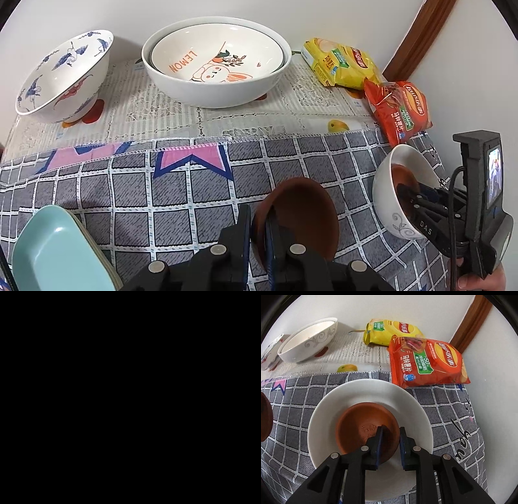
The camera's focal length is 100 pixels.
Operator: Is it the white bowl at (405,404) or the spot at (384,375) that's farther from the camera?
Robot: the spot at (384,375)
Operator: Would you say the spot at (362,417) or the spot at (442,427) is farther from the camera?
Robot: the spot at (442,427)
Operator: Work out how far the white bowl at (405,404) is from the spot at (318,445).
Robot: about 0.101 metres
